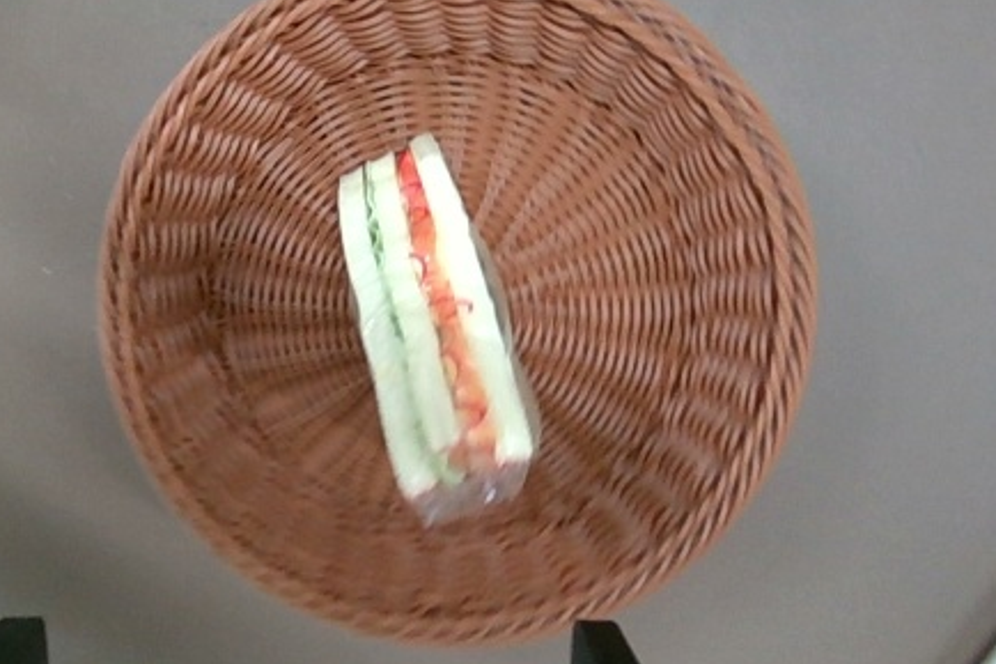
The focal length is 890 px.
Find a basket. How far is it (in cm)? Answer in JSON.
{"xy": [678, 242], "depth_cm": 39.0}
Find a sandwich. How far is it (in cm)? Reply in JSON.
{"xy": [432, 325], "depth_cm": 32.6}
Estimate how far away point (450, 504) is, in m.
0.305
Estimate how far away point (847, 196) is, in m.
0.395
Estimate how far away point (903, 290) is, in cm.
40.2
